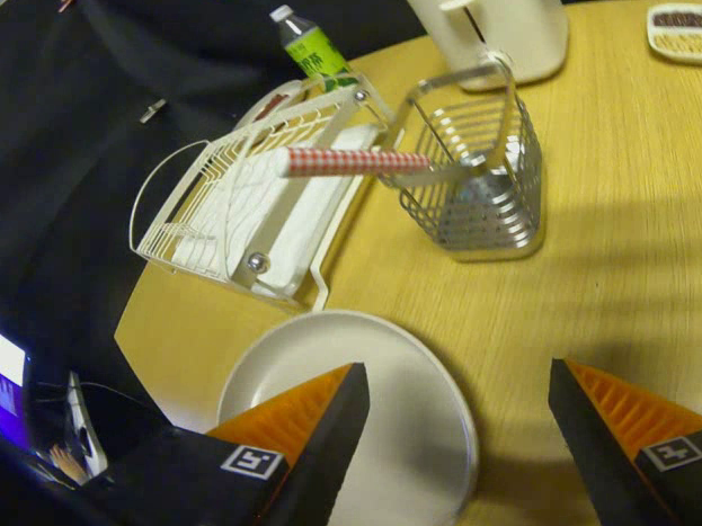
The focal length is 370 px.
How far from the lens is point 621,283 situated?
16.8 centimetres

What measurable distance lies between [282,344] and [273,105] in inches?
24.29

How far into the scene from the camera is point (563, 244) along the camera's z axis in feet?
0.673

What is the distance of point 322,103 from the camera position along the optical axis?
39.0 centimetres

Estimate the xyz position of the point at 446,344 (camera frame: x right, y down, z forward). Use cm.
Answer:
(5.8, 6.0, 22.5)

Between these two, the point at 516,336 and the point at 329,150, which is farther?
the point at 516,336

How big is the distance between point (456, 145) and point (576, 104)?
13.6 cm

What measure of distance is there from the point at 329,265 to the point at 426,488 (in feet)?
0.751

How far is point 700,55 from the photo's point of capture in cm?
16.5

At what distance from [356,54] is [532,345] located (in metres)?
0.763

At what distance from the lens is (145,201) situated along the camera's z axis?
3.261 ft

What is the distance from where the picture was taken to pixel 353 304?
0.972 feet

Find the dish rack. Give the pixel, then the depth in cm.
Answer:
(238, 201), 56.8 cm

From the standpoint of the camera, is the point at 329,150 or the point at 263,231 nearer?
the point at 329,150

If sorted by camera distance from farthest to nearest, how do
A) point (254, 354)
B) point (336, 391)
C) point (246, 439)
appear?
point (254, 354)
point (336, 391)
point (246, 439)

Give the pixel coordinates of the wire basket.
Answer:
[478,189]

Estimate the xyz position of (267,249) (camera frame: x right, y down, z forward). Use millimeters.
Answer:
(-68, -11, 292)

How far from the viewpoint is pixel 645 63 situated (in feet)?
0.736

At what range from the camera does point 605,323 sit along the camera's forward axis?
16.4 cm
